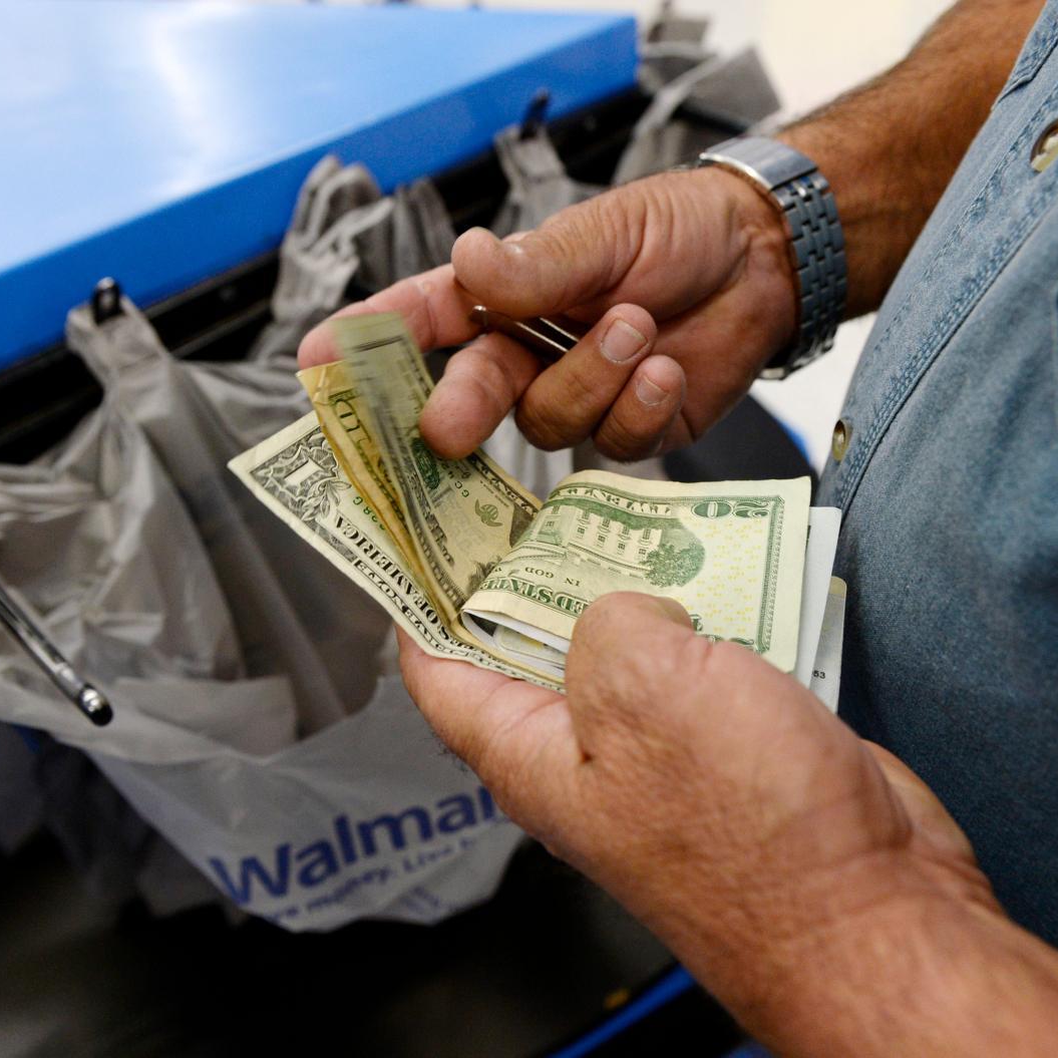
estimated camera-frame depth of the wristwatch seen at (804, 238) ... 0.297m.
